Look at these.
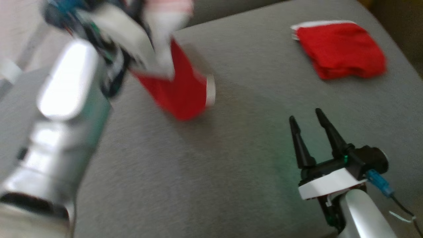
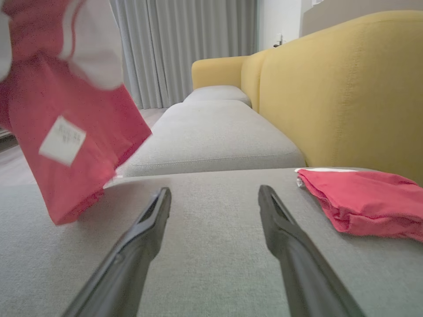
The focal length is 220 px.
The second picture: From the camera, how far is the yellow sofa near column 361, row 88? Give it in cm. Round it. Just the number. 50
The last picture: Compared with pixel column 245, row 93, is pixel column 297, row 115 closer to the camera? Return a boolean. true
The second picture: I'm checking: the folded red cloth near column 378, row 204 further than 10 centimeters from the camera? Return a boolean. true
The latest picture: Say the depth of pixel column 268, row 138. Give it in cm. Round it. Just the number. 73
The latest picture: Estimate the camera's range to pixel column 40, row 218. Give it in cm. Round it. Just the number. 32
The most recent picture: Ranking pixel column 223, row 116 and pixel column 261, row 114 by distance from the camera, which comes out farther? pixel column 261, row 114
